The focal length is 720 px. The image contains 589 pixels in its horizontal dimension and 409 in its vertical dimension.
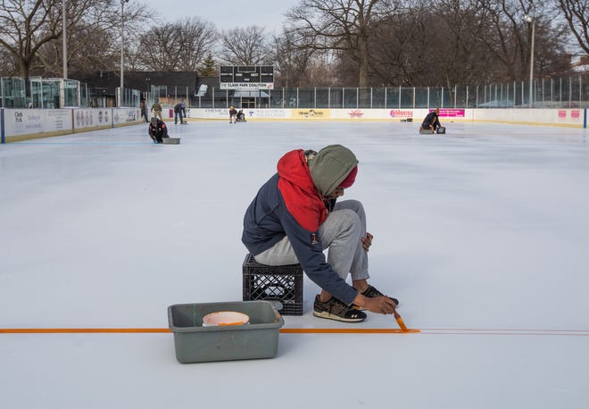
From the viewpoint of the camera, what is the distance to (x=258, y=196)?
148 inches

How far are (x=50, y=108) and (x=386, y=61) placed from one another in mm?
43591

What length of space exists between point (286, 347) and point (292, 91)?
5278 cm

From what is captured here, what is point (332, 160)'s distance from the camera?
336 centimetres

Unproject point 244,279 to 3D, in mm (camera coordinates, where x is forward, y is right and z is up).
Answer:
(3883, -267, -402)

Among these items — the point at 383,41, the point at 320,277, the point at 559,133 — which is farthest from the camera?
the point at 383,41

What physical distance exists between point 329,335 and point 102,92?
61664 mm

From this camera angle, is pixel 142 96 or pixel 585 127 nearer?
pixel 585 127

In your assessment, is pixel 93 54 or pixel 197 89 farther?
pixel 197 89

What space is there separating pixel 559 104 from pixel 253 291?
33926 millimetres

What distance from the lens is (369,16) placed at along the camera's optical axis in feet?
181

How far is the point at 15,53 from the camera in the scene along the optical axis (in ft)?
149

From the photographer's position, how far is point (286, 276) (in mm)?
3912

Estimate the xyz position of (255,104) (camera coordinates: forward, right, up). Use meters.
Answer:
(56.62, -3.06, 7.83)

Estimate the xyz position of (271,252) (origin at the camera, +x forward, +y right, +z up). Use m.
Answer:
(3.78, -0.12, -0.25)

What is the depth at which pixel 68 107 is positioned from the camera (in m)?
27.2

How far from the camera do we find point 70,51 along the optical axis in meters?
47.6

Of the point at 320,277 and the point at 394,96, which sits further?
the point at 394,96

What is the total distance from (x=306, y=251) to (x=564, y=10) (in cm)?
5316

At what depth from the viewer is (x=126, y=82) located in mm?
71250

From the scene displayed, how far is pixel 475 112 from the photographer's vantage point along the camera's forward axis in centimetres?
4941

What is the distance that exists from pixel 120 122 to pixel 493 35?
35.4 meters

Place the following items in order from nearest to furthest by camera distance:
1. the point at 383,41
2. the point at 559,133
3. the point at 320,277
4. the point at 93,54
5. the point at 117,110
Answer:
the point at 320,277 < the point at 559,133 < the point at 117,110 < the point at 93,54 < the point at 383,41
